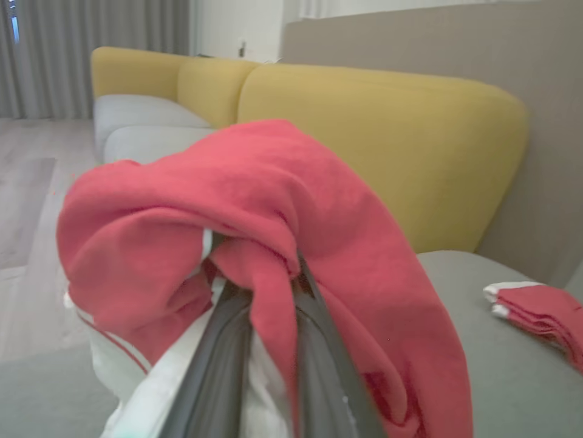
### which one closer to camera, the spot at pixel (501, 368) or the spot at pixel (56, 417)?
spot at pixel (56, 417)

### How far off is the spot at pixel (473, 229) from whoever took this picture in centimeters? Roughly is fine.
81

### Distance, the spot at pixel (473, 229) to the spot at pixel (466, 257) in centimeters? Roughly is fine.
22

